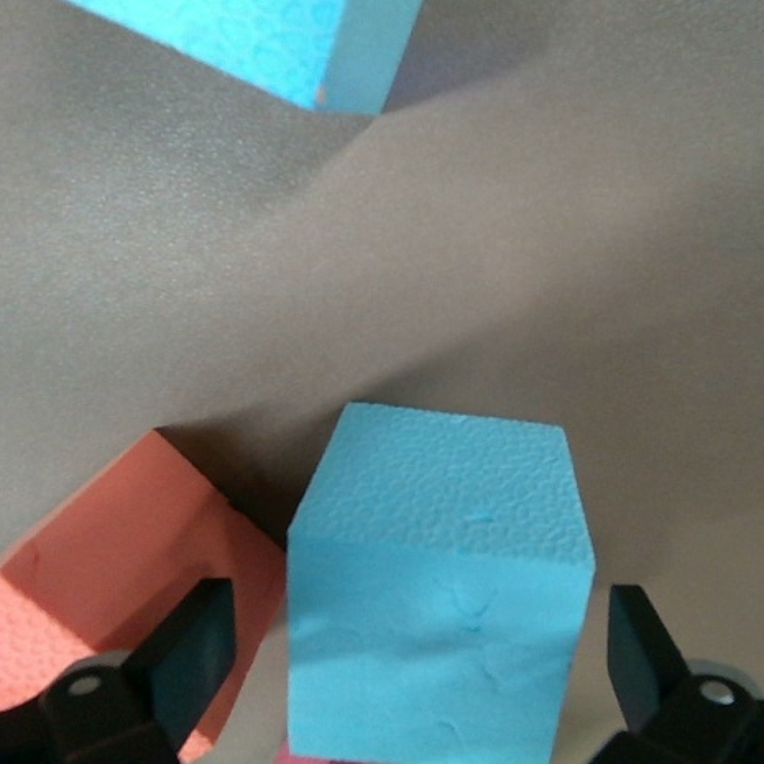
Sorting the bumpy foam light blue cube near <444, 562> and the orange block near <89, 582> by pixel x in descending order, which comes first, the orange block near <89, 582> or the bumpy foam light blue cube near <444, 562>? the bumpy foam light blue cube
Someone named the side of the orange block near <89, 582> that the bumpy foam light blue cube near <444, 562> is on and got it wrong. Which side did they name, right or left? left
